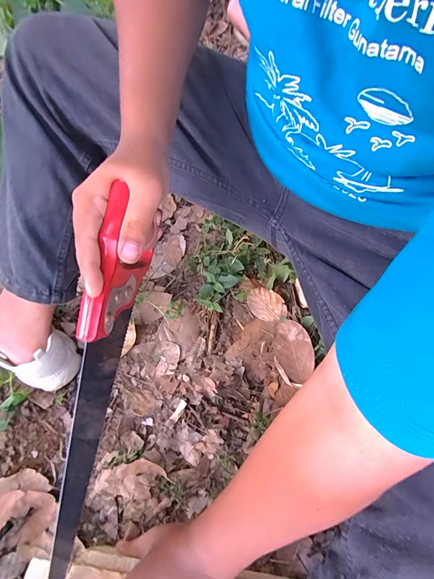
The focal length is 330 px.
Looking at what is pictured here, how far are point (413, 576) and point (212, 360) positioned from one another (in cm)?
38.1

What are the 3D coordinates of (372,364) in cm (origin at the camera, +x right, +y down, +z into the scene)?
(8.1, 3.9, 16.3)

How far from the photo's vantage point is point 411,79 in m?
0.19

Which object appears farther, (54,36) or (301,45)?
(54,36)

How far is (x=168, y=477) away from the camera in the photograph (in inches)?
18.24

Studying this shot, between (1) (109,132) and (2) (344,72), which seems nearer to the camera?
(2) (344,72)

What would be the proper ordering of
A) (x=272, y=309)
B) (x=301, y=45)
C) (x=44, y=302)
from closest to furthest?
(x=301, y=45)
(x=44, y=302)
(x=272, y=309)

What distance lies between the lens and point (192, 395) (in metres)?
0.52

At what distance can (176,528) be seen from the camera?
32.7 centimetres

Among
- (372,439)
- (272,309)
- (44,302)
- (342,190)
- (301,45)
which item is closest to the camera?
(372,439)

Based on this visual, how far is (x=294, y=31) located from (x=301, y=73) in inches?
0.90

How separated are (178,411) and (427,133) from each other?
46.8 centimetres

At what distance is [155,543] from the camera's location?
0.32 meters

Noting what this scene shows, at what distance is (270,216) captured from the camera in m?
0.40

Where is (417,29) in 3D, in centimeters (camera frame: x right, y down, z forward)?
(10.1, -13.0, 16.9)

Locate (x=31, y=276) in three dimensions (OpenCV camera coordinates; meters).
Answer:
(-0.268, -0.017, 0.486)

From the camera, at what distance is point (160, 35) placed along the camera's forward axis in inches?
13.10

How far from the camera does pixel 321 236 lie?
353 millimetres

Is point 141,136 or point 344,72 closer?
point 344,72

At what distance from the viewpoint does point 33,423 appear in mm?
527

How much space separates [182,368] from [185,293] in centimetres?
15.1

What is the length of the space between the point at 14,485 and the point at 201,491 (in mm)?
278

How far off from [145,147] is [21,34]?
28.1cm
